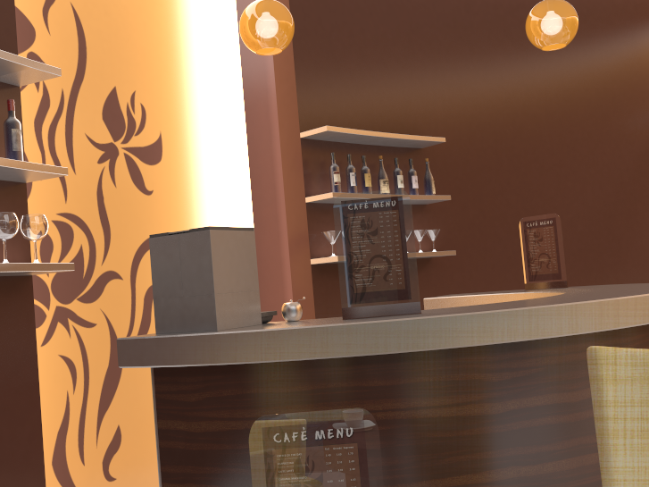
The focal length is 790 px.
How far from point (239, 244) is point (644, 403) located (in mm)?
1375

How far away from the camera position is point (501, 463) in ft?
7.91

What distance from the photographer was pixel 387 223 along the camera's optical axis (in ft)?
8.58

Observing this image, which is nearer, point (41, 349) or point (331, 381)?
point (331, 381)

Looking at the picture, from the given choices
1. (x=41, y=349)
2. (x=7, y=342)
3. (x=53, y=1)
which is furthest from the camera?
(x=53, y=1)

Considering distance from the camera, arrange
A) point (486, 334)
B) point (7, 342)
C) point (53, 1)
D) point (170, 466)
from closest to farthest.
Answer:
1. point (486, 334)
2. point (170, 466)
3. point (7, 342)
4. point (53, 1)

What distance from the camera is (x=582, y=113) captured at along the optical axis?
723cm

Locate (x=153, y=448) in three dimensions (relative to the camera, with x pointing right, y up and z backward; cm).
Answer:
(-110, -131, -505)

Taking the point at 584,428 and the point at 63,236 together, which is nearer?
the point at 584,428

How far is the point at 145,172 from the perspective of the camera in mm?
5234

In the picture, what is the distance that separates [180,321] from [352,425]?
1.46 m

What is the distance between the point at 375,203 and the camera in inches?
103

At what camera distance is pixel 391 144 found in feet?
19.6

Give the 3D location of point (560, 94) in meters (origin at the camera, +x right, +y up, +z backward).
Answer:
(2.10, 1.33, -7.14)

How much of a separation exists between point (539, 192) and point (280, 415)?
6036 mm

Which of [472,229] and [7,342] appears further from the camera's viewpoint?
[472,229]

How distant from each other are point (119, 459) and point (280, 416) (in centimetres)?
388

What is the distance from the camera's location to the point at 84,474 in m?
4.59

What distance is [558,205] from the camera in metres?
7.02

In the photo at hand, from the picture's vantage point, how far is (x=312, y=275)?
5.37 meters

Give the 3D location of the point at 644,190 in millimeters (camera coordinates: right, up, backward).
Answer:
(2964, 487, -7410)

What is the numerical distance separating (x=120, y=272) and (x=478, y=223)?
3042mm

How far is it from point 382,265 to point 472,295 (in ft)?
6.50
